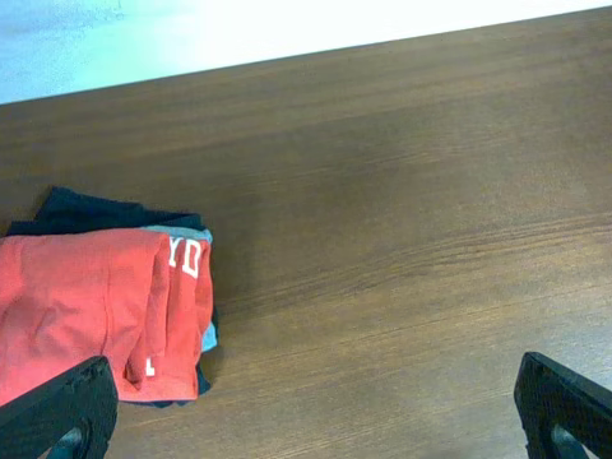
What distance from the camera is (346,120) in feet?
2.152

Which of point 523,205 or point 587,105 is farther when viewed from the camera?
point 587,105

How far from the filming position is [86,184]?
0.617 m

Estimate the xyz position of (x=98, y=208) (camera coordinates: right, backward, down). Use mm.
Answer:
(-288, -584, -29)

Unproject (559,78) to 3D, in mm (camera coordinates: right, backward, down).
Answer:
(431, -685, -257)

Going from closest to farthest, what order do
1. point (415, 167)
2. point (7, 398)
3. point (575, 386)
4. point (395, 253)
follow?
point (575, 386)
point (7, 398)
point (395, 253)
point (415, 167)

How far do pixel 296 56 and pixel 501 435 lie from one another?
0.636 metres

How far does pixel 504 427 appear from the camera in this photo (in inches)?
18.99

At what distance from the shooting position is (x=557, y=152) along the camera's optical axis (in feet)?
2.061

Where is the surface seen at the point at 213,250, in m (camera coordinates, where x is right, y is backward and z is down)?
(-0.126, -0.574, 0.029)

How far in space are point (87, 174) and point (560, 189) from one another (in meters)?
0.706

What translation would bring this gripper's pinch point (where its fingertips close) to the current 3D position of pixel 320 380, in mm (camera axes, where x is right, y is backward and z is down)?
(17, -411, 151)

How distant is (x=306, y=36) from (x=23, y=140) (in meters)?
0.474

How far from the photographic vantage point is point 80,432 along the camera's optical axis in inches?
3.30

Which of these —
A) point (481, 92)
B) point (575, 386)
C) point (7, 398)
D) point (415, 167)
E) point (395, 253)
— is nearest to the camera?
point (575, 386)

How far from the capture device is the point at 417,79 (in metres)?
0.686

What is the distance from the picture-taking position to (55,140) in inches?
25.46

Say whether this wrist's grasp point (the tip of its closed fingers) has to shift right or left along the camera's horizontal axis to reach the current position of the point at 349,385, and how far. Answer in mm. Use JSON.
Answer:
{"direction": "right", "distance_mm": 52}

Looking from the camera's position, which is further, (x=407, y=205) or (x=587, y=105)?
(x=587, y=105)

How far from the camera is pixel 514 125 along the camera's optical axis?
64.9 centimetres

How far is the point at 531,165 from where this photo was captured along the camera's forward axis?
0.620 meters

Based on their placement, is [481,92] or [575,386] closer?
[575,386]

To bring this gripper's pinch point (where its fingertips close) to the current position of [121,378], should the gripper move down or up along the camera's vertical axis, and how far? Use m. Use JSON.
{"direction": "down", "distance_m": 0.109}

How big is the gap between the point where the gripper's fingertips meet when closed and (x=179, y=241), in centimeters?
39.2

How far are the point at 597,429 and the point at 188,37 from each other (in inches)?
27.48

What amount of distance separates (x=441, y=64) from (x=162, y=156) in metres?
0.485

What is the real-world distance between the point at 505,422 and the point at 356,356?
0.193m
